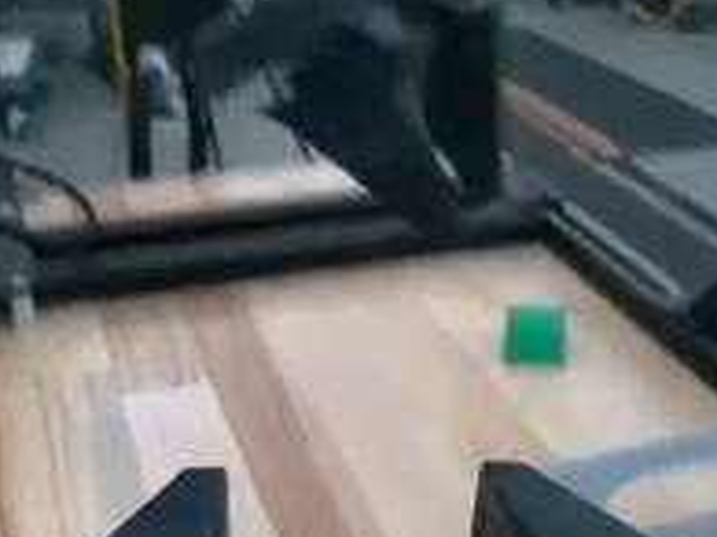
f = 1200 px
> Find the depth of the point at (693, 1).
Approx. 479.0 cm.
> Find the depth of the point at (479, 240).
Approx. 72.3 cm.
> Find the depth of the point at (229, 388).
Approx. 56.9 cm.
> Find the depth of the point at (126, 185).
Approx. 79.9 cm.
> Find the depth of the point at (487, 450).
Approx. 52.4 cm.
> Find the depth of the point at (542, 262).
Approx. 70.6 cm.
